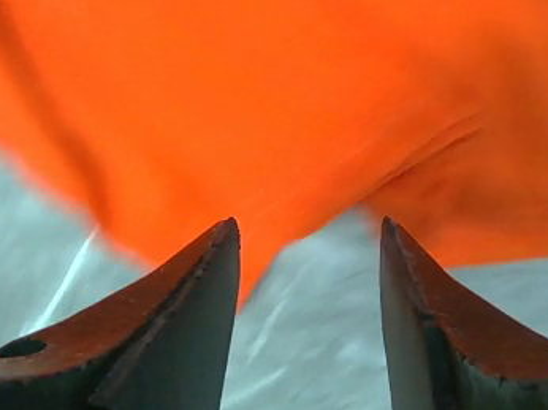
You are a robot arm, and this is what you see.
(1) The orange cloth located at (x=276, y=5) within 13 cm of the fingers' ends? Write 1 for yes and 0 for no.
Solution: 1
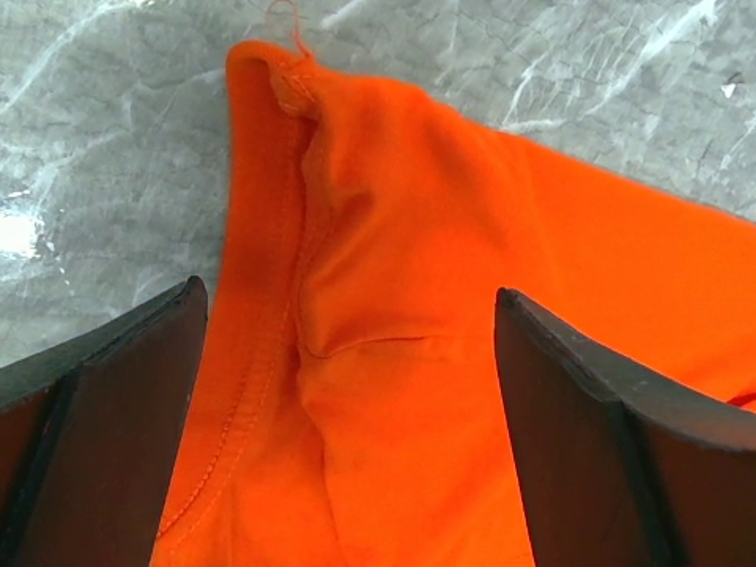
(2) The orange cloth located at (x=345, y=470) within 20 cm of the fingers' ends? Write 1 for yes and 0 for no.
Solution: 1
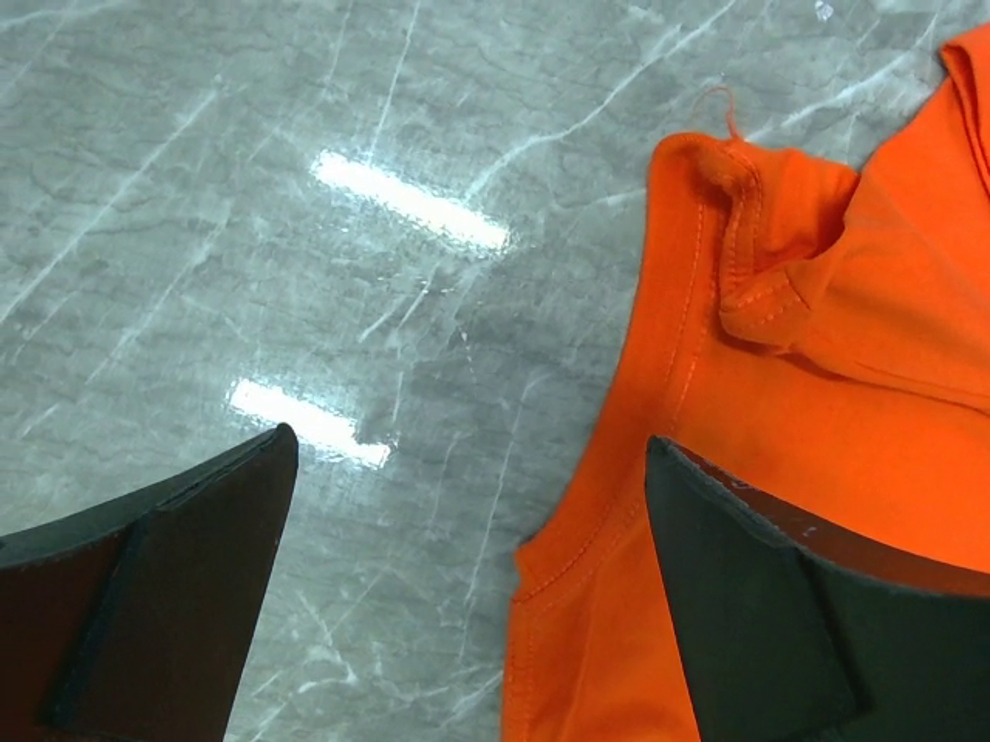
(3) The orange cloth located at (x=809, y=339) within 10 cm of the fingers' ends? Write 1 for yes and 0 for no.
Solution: 0
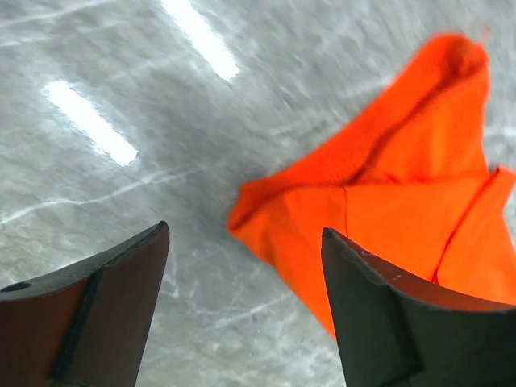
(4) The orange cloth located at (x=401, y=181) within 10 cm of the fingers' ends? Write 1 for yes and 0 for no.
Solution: 0
